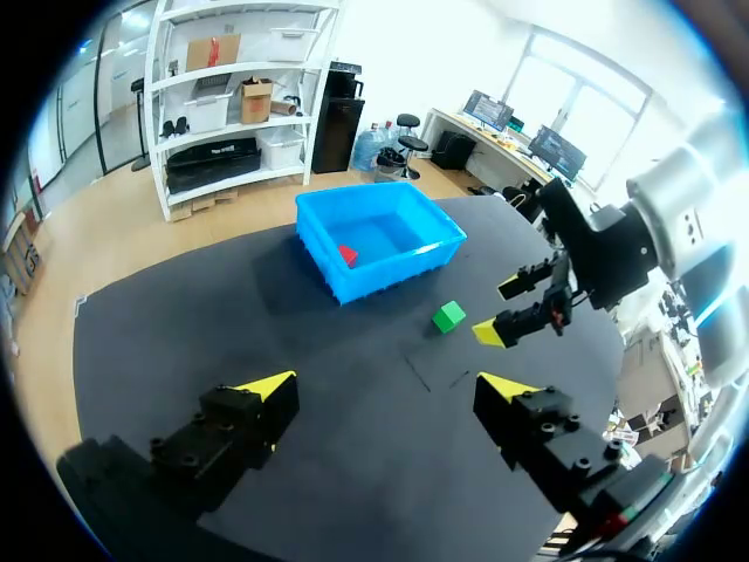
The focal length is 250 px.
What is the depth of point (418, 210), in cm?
44.1
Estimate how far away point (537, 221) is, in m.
1.99
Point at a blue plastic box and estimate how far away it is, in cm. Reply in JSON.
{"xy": [386, 267], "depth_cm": 30.5}
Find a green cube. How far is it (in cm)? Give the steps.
Pixel: (448, 316)
Opposite edges: (438, 327), (459, 306)
Apparent span = √((459 − 438)² + (327 − 306)²) = 30 px
Actual span ≈ 4.1 cm
Distance from the camera = focal length × actual span / apparent span = 250 × 4.1 / 30 = 34.2 cm
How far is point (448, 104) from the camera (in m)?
2.19
